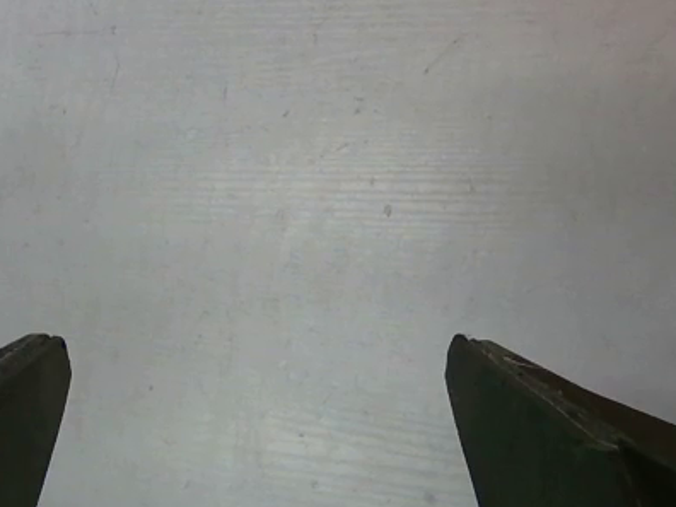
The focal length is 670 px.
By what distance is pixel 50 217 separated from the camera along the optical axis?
36.4 cm

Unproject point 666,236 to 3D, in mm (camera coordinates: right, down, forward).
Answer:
(134, -7, 291)

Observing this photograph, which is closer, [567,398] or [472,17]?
[567,398]

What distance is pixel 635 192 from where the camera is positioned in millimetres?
295

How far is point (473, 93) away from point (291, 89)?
8.7 centimetres

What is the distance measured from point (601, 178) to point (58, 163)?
0.277 meters

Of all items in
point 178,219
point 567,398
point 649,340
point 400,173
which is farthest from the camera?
point 178,219

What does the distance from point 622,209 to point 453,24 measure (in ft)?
0.363

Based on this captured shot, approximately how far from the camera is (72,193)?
1.184 feet

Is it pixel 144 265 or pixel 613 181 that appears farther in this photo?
pixel 144 265

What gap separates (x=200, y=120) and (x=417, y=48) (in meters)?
0.114

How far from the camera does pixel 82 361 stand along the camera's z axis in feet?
1.167

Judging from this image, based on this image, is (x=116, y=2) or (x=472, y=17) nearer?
(x=472, y=17)

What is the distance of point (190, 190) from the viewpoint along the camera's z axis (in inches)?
13.52

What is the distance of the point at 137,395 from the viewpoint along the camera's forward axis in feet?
1.138

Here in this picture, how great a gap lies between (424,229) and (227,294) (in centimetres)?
10.2

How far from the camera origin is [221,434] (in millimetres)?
335

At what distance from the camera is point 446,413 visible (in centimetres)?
31.0

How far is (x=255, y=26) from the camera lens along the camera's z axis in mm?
338

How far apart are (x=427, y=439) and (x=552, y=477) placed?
0.714ft

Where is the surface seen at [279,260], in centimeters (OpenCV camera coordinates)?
(-3.0, 0.3, 33.1)

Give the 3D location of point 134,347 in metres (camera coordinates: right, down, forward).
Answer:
(-0.108, 0.050, 0.348)

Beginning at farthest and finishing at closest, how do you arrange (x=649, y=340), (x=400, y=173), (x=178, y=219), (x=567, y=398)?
(x=178, y=219) > (x=400, y=173) > (x=649, y=340) > (x=567, y=398)
